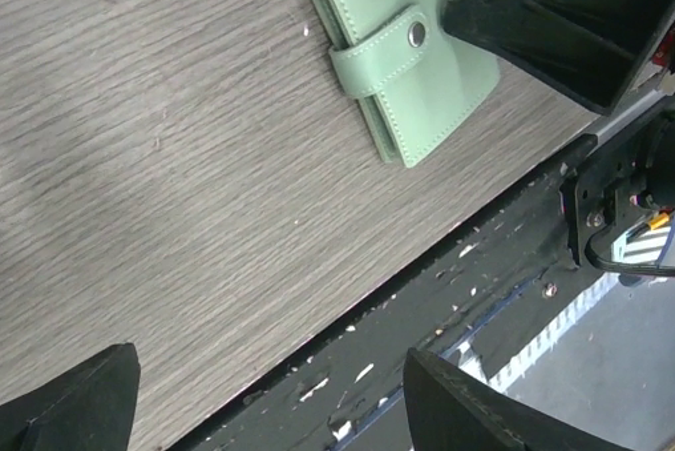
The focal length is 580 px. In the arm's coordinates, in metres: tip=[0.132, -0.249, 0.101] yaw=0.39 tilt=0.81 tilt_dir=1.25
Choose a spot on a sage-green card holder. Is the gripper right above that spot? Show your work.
Sage-green card holder: at (417, 79)
Spot straight below the gripper: (137, 281)
Gap right in the image ~ 0.124 m
Gap up in the image ~ 0.076 m
Image right, in the arm's axes = (cos(yaw), sin(yaw)) = (cos(0.39), sin(0.39)) = (0.925, 0.380)
Image up, in the arm's axes = (-sin(yaw), cos(yaw)) = (-0.380, 0.925)
Move = gap right * image right + gap up * image up = 0.124 * (0.925, 0.380) + 0.076 * (-0.380, 0.925) = (0.086, 0.117) m
Goal = tip + move = (0.132, -0.249) + (0.086, 0.117) = (0.218, -0.132) m
Length of the move = sqrt(0.086**2 + 0.117**2) = 0.145 m
Lined up (within 0.02 m)? 0.145 >= 0.02, so no
